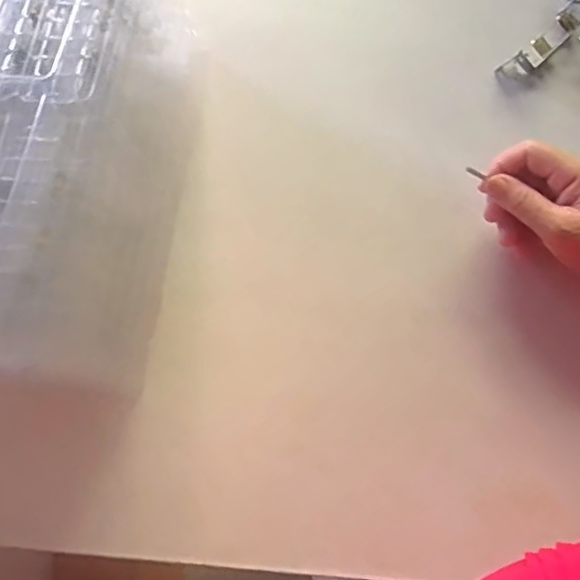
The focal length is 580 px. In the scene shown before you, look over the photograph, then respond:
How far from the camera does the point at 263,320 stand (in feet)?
1.57

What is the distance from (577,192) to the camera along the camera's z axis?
0.40 meters

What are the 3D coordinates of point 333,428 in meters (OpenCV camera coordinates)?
(0.034, 0.102, 0.453)

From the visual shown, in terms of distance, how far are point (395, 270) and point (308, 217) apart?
8.8cm

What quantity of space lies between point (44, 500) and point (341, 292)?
0.867 ft

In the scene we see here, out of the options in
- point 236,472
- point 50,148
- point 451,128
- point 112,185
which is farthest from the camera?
point 451,128

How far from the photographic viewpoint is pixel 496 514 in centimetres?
41.7

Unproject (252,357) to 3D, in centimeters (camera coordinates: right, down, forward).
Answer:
(-2.9, 5.1, 47.0)

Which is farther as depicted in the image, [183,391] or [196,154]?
[196,154]

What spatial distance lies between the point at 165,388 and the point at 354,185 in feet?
0.74

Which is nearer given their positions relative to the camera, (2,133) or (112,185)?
(2,133)

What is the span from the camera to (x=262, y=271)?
0.49m

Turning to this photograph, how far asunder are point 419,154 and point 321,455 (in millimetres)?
263

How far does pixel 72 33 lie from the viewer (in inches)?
14.90

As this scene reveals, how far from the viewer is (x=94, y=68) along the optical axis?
0.38 metres

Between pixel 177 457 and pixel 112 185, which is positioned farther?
pixel 177 457

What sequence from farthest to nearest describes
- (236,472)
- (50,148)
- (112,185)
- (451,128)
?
(451,128)
(236,472)
(112,185)
(50,148)

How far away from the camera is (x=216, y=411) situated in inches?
18.18

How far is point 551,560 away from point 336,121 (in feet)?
1.21

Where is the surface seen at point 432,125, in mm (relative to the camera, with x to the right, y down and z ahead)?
(131, -152, 508)

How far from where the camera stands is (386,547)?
0.43m

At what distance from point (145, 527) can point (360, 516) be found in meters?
0.15

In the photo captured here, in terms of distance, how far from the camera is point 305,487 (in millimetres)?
447
